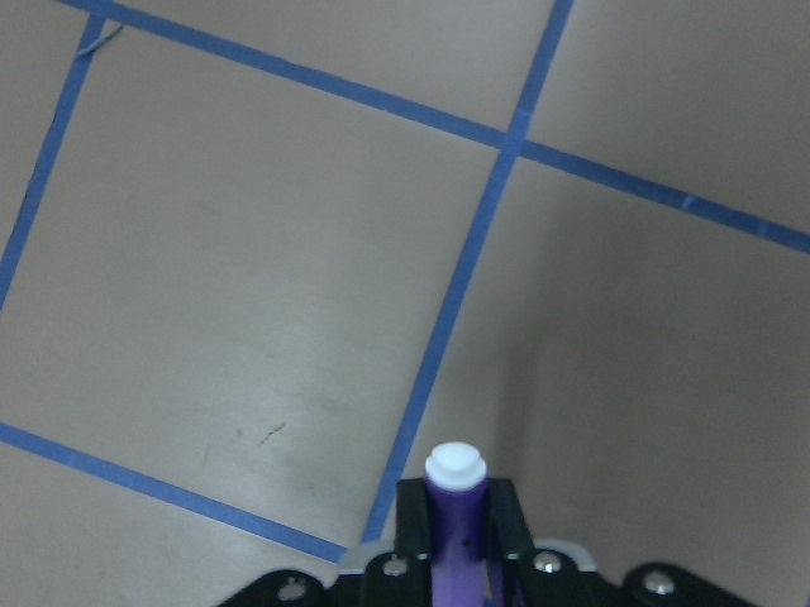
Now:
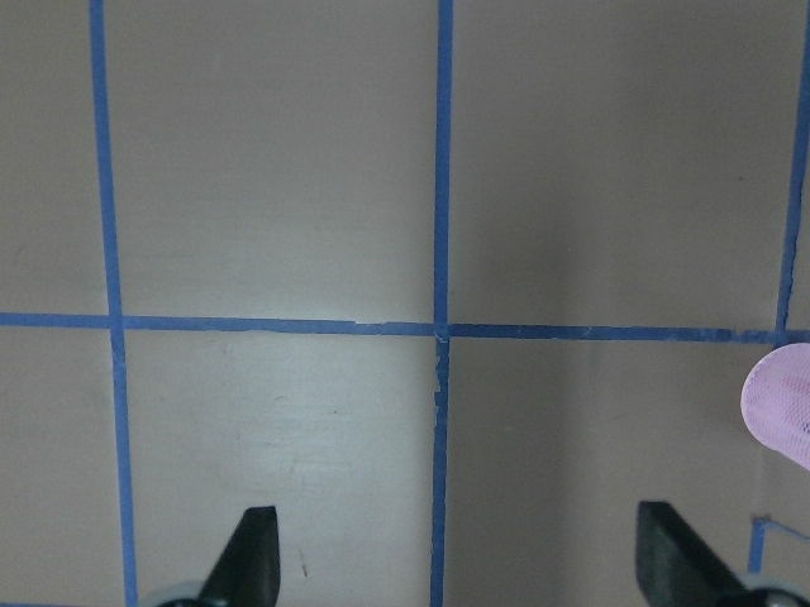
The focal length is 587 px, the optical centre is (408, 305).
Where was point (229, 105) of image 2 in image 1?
[615, 345]
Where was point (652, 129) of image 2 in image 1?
out of view
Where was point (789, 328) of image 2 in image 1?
out of view
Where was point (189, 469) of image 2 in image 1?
out of view
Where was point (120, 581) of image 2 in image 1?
out of view
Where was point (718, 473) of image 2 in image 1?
out of view
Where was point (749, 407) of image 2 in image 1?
out of view
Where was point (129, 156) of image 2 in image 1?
[466, 363]
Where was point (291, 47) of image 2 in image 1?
[717, 303]
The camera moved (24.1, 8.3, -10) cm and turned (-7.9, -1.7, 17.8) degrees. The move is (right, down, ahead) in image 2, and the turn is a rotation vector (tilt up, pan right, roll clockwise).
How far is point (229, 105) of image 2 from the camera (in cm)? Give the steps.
Same point in image 1: (615, 345)
Lens distortion: small
With the camera's turn undone = (615, 345) rotated by (7.9, 1.7, -17.8) degrees = (626, 196)
Parallax in x = 626 − 229 = 397 px
Pixels from centre = 626 − 408 = 218 px
Depth = (focal length × move right − pixels from centre × move ahead) ÷ parallax = (587 × 24.1 − 218 × (-10)) ÷ 397 = (14146.7 − (-2180)) ÷ 397 = 16326.7 ÷ 397 = 41.1 cm
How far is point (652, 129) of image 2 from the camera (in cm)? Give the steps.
Same point in image 1: out of view, so can't triangulate
Estimated depth ≈ 40.4 cm
